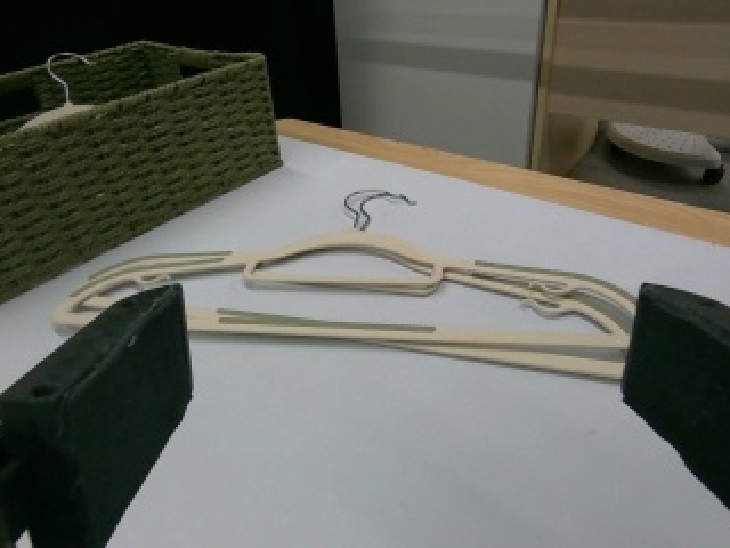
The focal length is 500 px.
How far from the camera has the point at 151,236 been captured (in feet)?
1.527

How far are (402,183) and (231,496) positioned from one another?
0.348 m

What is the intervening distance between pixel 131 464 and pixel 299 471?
192mm

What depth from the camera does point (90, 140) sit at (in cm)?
40.6

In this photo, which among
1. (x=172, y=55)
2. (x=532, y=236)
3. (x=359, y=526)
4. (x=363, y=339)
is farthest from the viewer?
(x=172, y=55)

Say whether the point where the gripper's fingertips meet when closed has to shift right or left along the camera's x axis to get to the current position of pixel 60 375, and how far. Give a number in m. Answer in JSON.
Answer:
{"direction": "left", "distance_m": 0.048}

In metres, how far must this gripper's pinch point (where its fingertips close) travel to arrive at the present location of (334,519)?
0.161

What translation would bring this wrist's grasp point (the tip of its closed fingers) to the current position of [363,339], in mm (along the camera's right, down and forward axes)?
(-9, 36, 212)

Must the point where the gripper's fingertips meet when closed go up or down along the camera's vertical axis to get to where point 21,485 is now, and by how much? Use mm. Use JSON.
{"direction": "down", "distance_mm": 19}

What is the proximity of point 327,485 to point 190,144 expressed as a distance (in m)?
0.359

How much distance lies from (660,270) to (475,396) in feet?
0.602

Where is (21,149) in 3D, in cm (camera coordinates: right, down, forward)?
(-26.1, -9.4, 37.2)

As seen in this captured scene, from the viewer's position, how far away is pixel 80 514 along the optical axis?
0.205 feet

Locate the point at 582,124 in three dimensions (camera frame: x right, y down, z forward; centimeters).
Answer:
(78.1, -53.5, 177.2)

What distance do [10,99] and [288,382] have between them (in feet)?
1.722

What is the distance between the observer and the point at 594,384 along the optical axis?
28.1cm

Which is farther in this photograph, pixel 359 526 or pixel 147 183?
pixel 147 183

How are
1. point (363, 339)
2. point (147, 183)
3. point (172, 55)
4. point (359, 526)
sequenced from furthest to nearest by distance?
point (172, 55), point (147, 183), point (363, 339), point (359, 526)

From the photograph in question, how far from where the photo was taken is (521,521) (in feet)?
0.729

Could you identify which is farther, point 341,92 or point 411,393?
point 341,92

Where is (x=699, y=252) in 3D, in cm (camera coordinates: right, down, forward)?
(25.2, -1.6, 37.2)

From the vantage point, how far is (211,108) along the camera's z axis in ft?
1.574

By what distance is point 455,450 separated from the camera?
0.834ft

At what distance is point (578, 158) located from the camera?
1869mm

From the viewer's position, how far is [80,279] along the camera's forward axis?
1.363 feet

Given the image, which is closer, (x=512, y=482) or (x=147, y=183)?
(x=512, y=482)

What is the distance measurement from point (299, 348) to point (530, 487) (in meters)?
0.160
